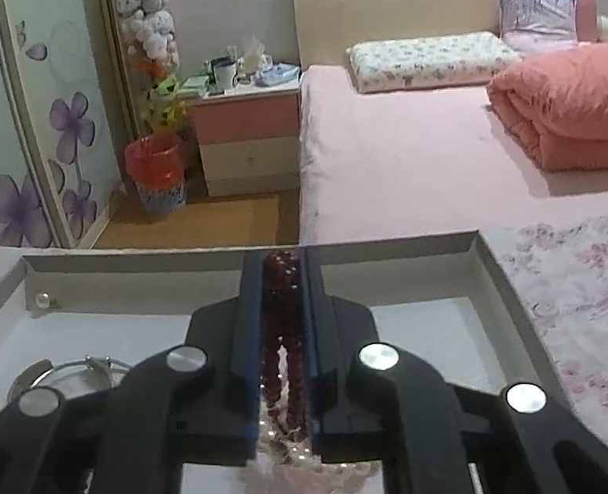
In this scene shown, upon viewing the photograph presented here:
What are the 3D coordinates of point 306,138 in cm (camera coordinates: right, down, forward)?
(0.8, -33.1, 144.6)

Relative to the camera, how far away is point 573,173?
3.400ft

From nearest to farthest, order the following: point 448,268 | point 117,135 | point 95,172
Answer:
point 448,268, point 95,172, point 117,135

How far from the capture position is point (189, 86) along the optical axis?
1.956 m

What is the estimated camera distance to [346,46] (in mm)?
1972

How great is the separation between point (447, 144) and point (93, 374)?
1.168 metres

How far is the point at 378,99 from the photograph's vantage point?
1.604 m

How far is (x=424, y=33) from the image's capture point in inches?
76.05

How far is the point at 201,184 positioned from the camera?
2.151m

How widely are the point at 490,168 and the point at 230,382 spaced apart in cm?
114.5

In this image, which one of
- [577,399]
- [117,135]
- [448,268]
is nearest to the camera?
[577,399]

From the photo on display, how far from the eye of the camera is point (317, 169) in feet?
3.973

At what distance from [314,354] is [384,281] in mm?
225

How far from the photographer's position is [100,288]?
320 mm

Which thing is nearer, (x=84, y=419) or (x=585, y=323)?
(x=84, y=419)

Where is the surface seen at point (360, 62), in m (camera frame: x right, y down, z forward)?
(0.221, -0.686, 1.705)

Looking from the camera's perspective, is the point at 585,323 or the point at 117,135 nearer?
the point at 585,323

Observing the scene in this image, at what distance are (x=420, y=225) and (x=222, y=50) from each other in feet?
5.018

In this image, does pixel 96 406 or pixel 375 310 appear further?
pixel 375 310

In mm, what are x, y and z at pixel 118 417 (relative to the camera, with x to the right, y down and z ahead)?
(-28, 28, 68)

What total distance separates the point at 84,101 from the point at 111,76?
0.989 feet

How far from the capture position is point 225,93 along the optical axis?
1.855m

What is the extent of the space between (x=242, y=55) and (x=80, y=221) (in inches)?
40.25
